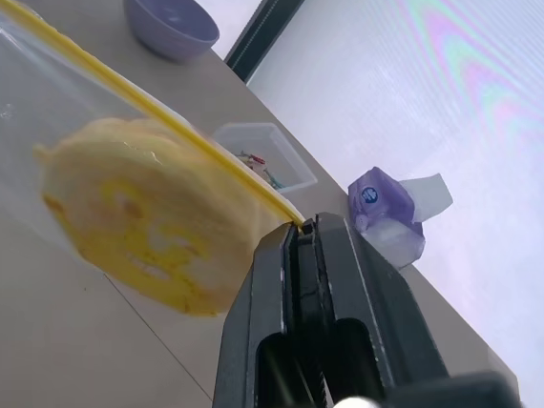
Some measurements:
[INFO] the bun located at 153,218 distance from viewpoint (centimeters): 12
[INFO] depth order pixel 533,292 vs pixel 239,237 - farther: pixel 533,292
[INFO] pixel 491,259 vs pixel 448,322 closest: pixel 448,322
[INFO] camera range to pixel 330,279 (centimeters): 7
